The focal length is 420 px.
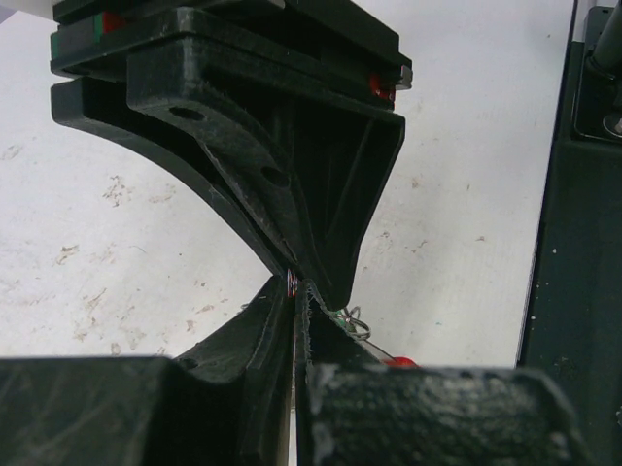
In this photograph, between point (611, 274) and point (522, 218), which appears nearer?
point (611, 274)

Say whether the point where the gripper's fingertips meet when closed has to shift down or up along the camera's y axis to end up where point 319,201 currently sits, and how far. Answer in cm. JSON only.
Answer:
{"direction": "up", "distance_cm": 2.9}

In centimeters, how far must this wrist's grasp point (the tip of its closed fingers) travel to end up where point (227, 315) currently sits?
16.8

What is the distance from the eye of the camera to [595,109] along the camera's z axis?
1.212ft

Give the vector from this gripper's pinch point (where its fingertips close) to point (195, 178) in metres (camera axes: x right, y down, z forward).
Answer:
(-0.032, -0.037, -0.010)

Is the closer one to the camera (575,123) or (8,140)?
(575,123)

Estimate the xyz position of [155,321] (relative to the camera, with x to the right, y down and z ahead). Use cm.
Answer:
(-11.4, 6.5, 30.6)

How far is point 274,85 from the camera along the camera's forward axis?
0.100 m

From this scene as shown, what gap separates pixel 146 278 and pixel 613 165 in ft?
1.269

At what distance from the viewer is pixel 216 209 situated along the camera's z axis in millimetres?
154

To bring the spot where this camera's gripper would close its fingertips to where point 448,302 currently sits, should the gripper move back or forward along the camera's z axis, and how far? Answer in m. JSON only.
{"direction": "forward", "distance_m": 0.144}

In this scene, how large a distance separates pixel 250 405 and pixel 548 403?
42mm

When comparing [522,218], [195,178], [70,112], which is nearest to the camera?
[70,112]

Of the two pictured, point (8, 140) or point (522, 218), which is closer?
point (522, 218)

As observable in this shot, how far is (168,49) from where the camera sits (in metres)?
0.086

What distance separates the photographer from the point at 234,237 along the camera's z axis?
13.37 inches

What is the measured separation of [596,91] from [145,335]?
0.435 metres

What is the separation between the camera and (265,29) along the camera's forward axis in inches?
3.96

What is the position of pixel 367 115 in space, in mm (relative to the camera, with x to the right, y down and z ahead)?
(18, -38, 137)

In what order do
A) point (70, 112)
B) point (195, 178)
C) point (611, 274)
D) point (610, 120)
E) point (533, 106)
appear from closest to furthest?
point (70, 112)
point (195, 178)
point (611, 274)
point (610, 120)
point (533, 106)

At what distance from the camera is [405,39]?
0.460 meters

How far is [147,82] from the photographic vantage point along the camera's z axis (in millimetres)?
90

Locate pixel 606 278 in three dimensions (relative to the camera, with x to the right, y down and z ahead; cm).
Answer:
(20.6, 3.2, 29.1)

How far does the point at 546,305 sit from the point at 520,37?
0.307 metres

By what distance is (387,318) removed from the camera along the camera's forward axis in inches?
11.45

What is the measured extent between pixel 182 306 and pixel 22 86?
37.3 cm

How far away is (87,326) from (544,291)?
0.330 m
